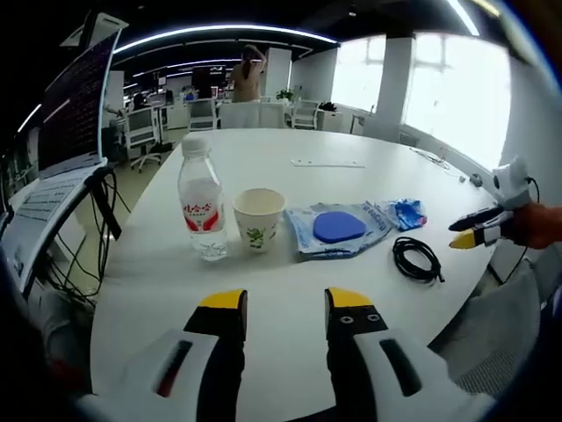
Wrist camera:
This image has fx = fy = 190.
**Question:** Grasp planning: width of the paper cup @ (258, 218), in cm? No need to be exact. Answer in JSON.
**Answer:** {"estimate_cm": 6}

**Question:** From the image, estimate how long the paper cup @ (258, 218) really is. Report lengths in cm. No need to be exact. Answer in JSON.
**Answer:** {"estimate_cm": 9}

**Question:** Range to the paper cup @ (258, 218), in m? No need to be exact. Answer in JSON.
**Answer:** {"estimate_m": 0.23}

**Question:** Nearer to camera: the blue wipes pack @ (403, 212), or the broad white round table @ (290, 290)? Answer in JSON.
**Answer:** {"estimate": "broad white round table"}

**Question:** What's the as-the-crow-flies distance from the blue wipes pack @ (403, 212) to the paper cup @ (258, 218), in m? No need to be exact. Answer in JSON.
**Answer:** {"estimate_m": 0.36}

